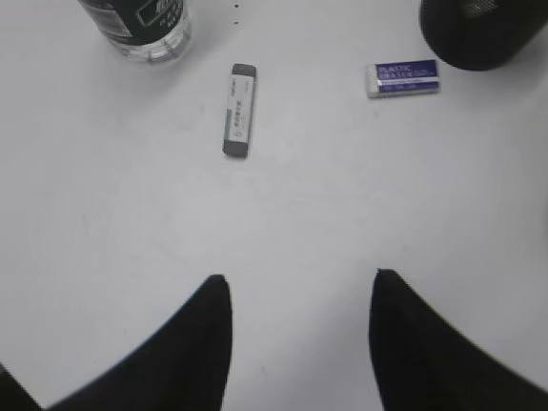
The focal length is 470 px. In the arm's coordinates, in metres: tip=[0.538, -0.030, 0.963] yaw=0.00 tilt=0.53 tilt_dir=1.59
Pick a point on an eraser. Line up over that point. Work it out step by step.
Eraser: pixel (398, 78)
Where the gripper would land: (300, 278)
Offset right in the image ~ 0.066 m
Offset up in the image ~ 0.132 m
Image right, in the arm's axes = (cos(yaw), sin(yaw)) = (cos(0.00), sin(0.00)) = (1.000, 0.000)
Image up, in the arm's axes = (-sin(yaw), cos(yaw)) = (0.000, 1.000)
Move = offset right * image right + offset up * image up = 0.066 * (1.000, 0.000) + 0.132 * (0.000, 1.000) = (0.066, 0.132) m
New position = tip + move = (0.538, -0.030) + (0.066, 0.132) = (0.604, 0.102) m
Length of the move = sqrt(0.066**2 + 0.132**2) = 0.148 m
Already lined up (within 0.02 m)? 0.148 >= 0.02, so no
